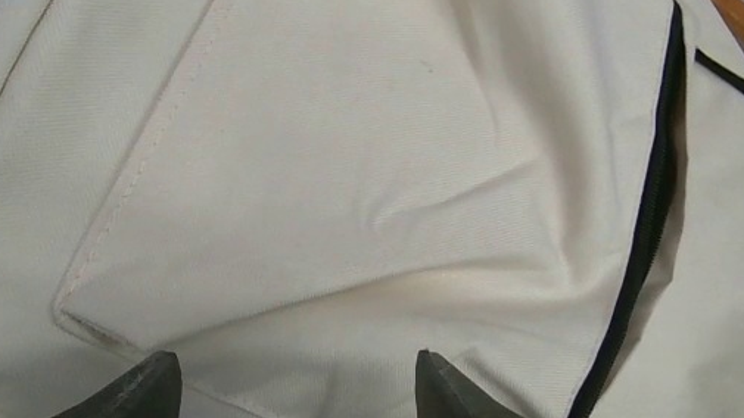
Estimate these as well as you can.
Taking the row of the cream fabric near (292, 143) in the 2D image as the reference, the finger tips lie below it.
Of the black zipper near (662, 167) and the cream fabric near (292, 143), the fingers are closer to the cream fabric.
